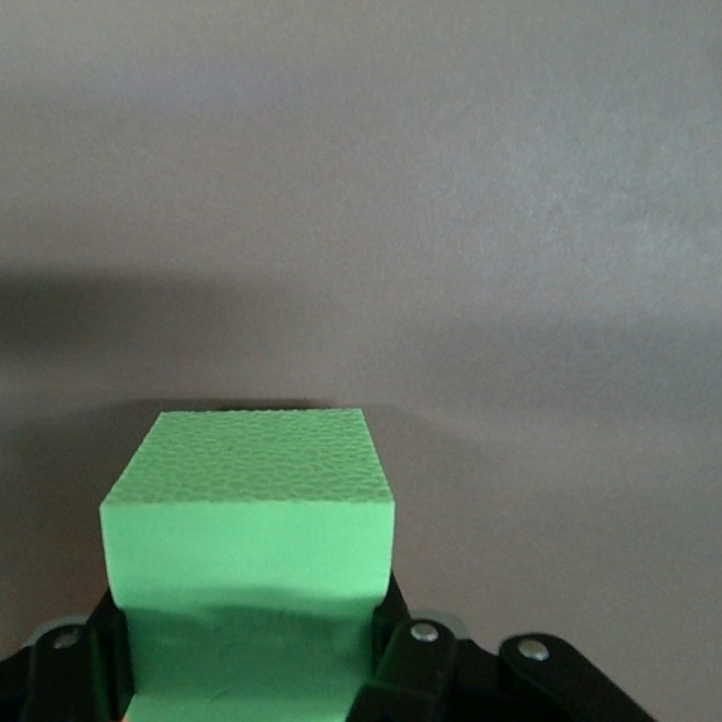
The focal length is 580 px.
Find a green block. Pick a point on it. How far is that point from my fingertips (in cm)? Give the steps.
Where the fingertips would meet: pixel (258, 575), depth ≈ 16.4 cm
Green block: pixel (248, 519), depth ≈ 11.1 cm
Forward = object depth - fingertip depth = 11.1 - 16.4 = -5.3 cm
Right of the fingertips ≈ 0.2 cm
Down from the fingertips ≈ -3.0 cm
Total distance = √(forward² + right² + down²) = √((-5.3)² + 0.2² + (-3.0)²) = 6.1 cm
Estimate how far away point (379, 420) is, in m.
0.199
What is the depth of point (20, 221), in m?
0.191
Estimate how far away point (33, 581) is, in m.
0.217
